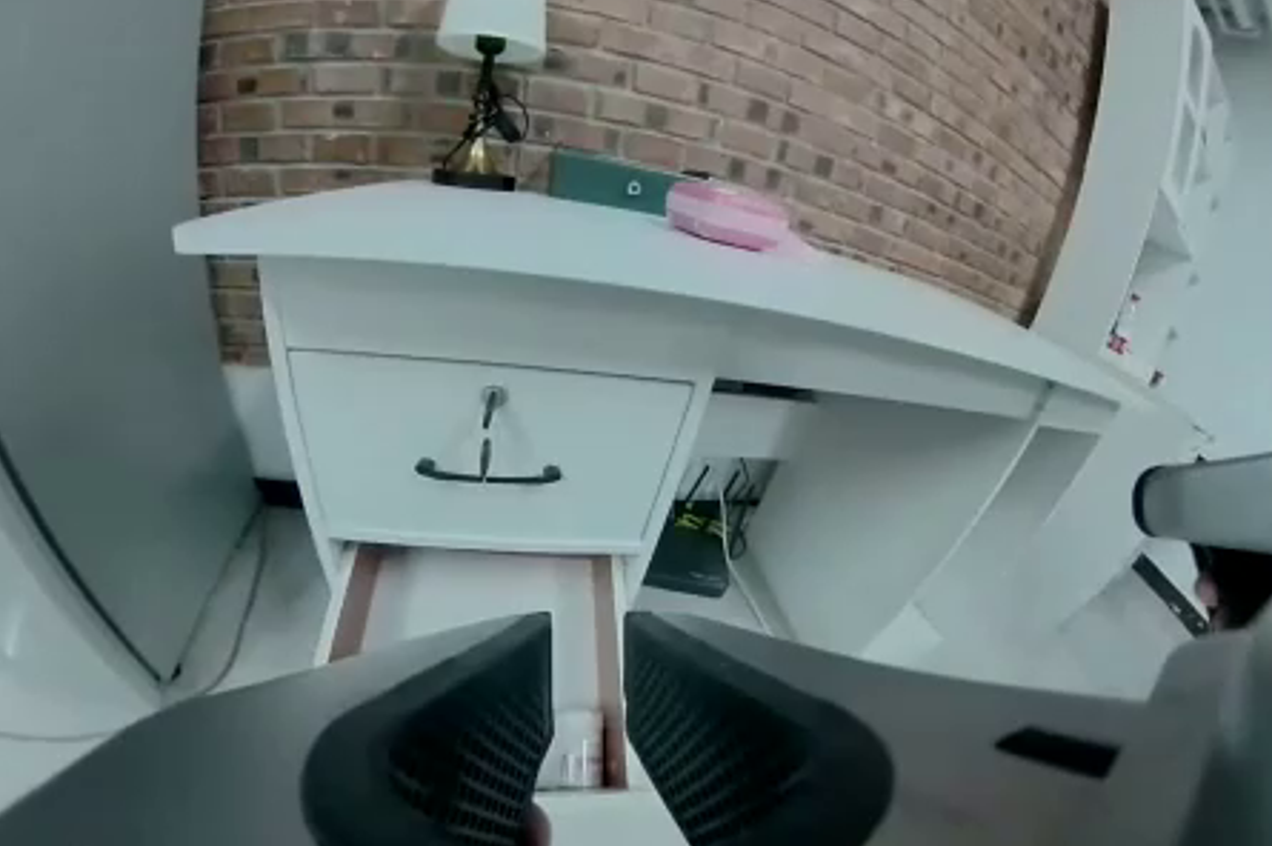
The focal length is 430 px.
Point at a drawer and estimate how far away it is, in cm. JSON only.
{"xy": [395, 430], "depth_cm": 33.2}
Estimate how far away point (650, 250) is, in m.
0.29
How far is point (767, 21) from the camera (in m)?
0.66
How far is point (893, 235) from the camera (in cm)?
93.4
